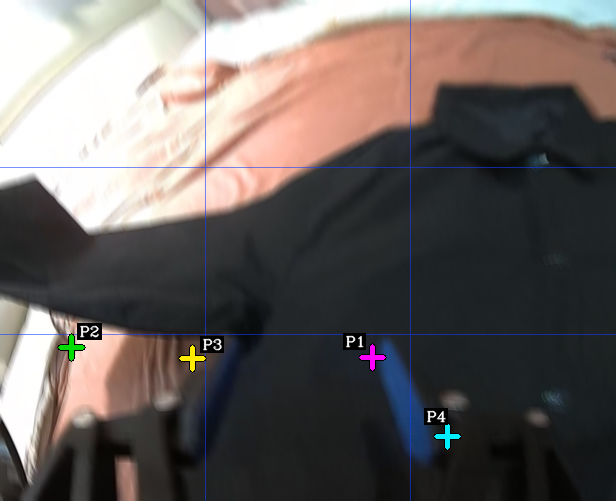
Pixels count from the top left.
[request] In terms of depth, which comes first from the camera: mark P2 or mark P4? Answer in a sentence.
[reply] Mark P4 is in front.
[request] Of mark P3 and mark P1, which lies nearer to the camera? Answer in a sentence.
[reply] Mark P1 is nearer.
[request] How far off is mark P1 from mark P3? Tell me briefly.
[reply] Estimated: 0.201 m.
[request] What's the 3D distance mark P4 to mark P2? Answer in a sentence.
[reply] They're about 0.599 m apart.
